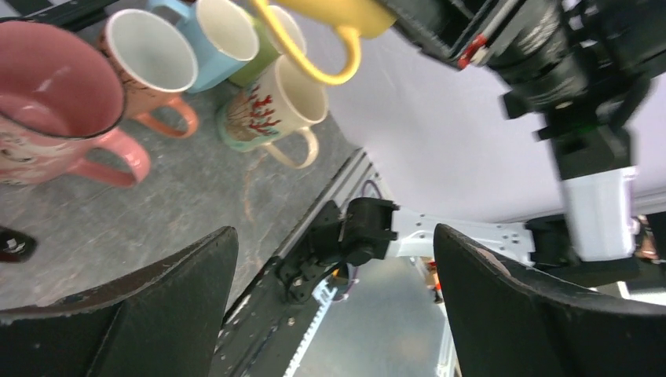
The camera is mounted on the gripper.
Query: If the robot picked up the light blue cup at (216, 27), would it need to carry it left or right to reach the pink cup at (61, 86)?
[A] left
[B] right
Result: A
Query: How does the light blue cup at (216, 27) compare with the pink cup at (61, 86) in distance from the camera? Pick closer or farther.
[A] closer
[B] farther
Result: B
Query: If the pink cup at (61, 86) were slid to the light blue cup at (216, 27), which way would it move in the image, down or up?
[A] down
[B] up
Result: B
